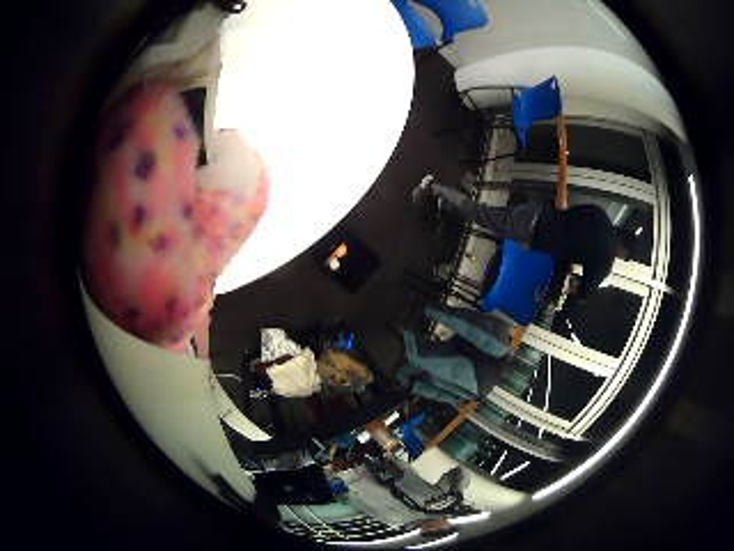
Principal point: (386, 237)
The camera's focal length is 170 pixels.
Is pixel (324, 122) or pixel (409, 272) the nearer one?

pixel (324, 122)

Tell me if pixel (308, 324) is nearer to the camera than 200 centimeters. Reply YES or NO.

YES

Pixel (331, 301) — depth? I need it in centimetres. No need to be exact. Just the number.

116

Measured from the camera, is pixel (501, 260) farther than pixel (535, 237)? Reply YES or NO.

YES

How much distance separates the camera from pixel (271, 363)? I need it in centimetres. No need to be exact. Just the number.

72

In three-dimensional space, how far apart are pixel (324, 122) and pixel (501, 260)? I need it in centimetres. No need to be exact. Just the number.

123

